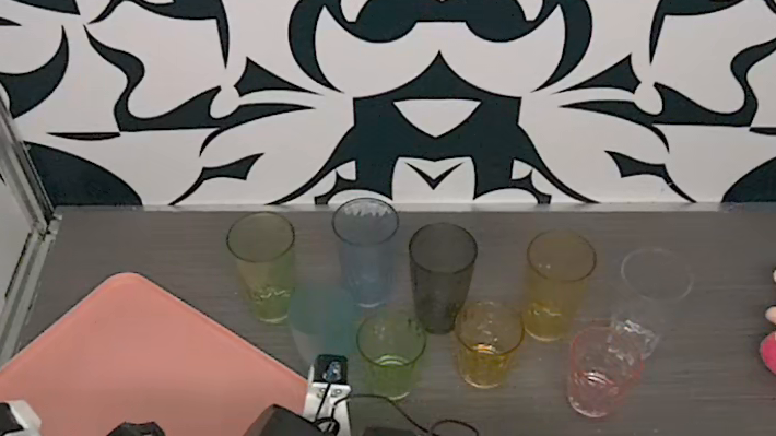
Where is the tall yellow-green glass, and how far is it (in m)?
(260, 243), 1.015 m
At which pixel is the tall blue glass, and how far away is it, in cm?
(365, 227), 106.6 cm
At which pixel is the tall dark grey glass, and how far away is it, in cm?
(443, 256), 102.2 cm
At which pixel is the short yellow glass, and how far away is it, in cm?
(485, 332), 104.9 cm
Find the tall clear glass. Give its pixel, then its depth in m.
(654, 279), 0.983 m
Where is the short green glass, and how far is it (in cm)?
(387, 343), 105.1 cm
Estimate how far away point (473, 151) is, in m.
1.210
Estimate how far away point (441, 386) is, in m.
1.050
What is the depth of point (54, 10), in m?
1.047
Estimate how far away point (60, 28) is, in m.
1.057
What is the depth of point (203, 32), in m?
1.062
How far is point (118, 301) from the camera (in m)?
1.122
